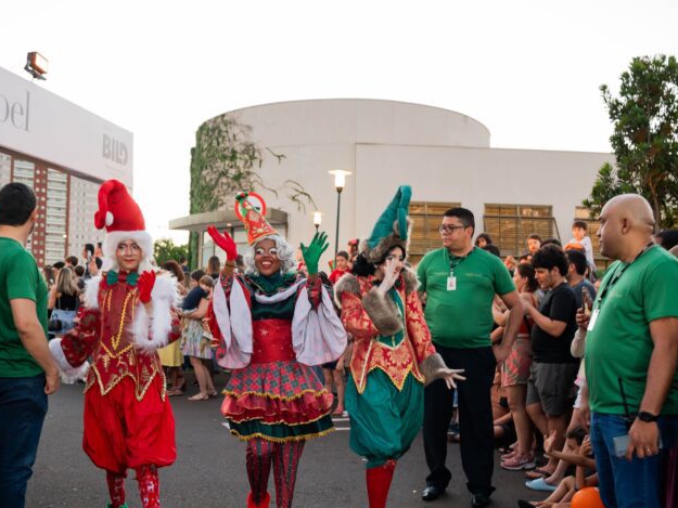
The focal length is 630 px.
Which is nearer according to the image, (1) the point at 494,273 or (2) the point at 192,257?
(1) the point at 494,273

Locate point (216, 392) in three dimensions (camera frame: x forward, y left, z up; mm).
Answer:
(10301, 2049, -2314)

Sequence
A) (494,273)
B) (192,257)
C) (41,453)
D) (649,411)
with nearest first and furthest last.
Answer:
(649,411), (494,273), (41,453), (192,257)

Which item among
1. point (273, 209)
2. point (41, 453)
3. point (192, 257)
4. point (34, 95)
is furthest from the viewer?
point (192, 257)

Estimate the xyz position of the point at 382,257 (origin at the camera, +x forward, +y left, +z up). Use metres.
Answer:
(4.28, -0.29, -0.03)

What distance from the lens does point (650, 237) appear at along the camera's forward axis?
3318 mm

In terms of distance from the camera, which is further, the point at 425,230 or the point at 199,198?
the point at 199,198

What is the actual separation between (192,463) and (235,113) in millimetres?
29600

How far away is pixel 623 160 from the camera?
69.0 ft

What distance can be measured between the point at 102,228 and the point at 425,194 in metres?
24.3

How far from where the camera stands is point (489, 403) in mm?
5024

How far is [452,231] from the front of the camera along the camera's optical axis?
5076mm

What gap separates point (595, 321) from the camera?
3353 millimetres

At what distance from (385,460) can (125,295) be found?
2.00 m

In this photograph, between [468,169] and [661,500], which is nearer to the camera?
[661,500]

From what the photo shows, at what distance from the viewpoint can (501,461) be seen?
634 centimetres

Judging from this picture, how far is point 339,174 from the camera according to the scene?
16.2m

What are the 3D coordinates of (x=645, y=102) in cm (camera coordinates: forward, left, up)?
(2123, -981, 483)

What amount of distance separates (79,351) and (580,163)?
2818 cm

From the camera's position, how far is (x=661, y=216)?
21.3m

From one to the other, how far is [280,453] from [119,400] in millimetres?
1156

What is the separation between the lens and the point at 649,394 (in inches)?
117

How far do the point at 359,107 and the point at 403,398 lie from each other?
96.9 ft
